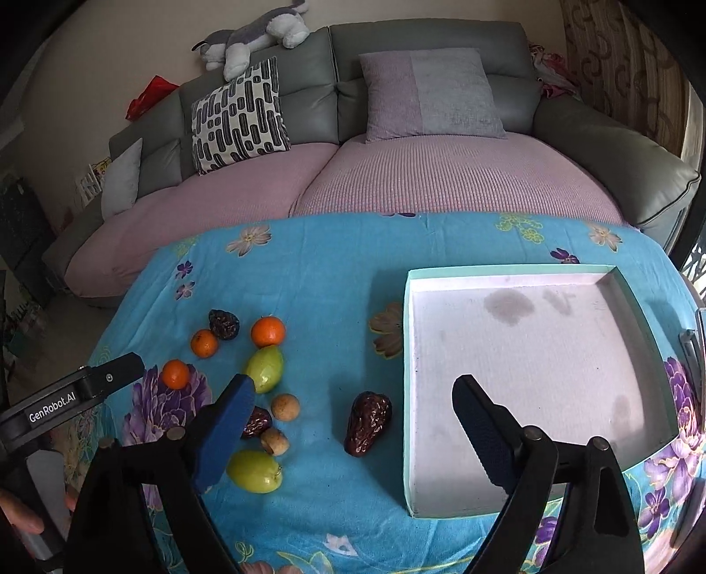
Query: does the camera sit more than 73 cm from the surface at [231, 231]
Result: No.
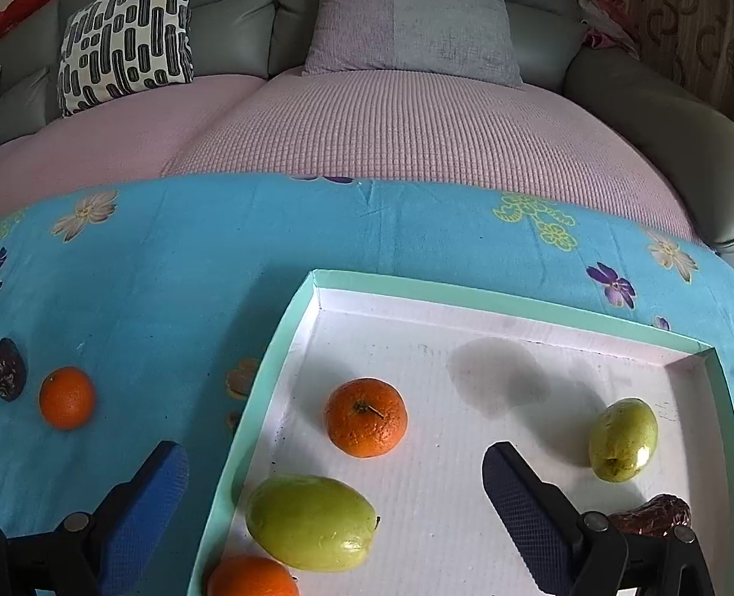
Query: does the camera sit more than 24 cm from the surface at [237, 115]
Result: Yes.
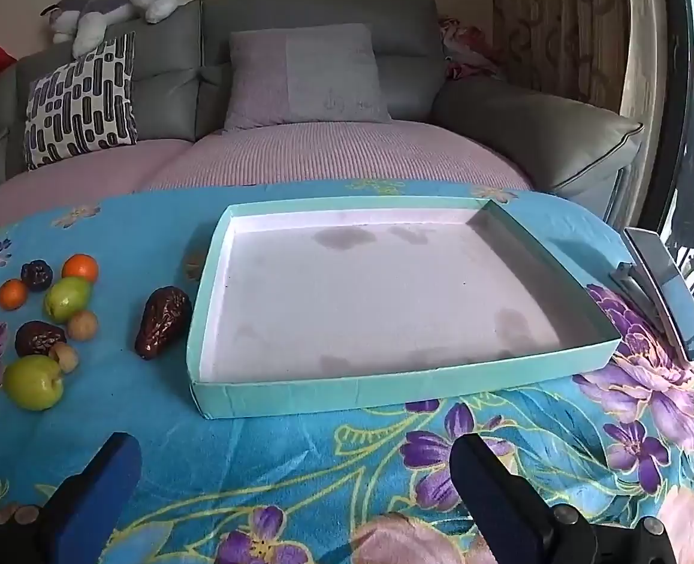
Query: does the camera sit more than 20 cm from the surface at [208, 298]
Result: Yes.
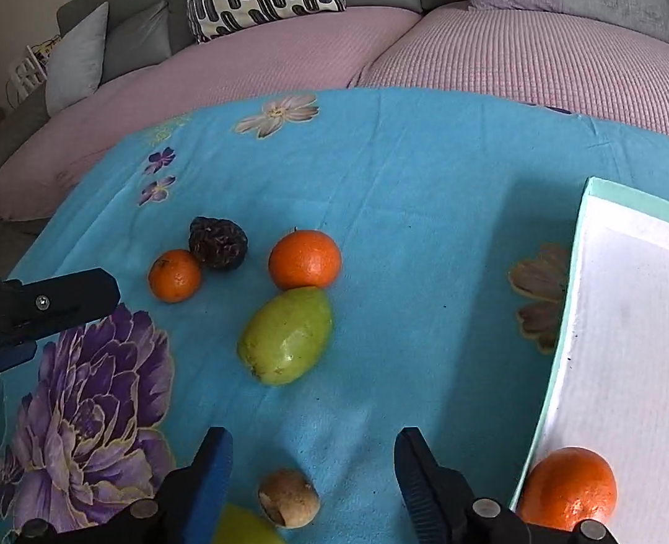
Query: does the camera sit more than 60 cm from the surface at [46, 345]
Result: No.
